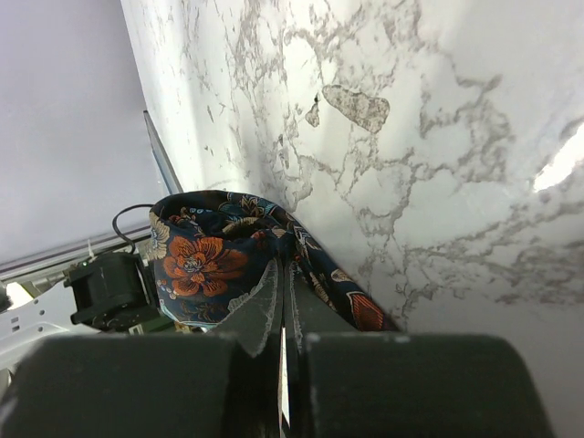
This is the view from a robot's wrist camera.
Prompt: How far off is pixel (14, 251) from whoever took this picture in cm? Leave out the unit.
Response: 69.7

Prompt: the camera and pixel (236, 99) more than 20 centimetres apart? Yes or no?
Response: No.

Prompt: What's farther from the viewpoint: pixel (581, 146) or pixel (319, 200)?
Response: pixel (319, 200)

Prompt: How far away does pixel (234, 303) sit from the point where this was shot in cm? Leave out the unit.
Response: 14.4

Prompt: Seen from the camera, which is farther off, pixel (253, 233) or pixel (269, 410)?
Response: pixel (253, 233)

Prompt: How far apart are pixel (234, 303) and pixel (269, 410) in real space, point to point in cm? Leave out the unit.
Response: 8.5

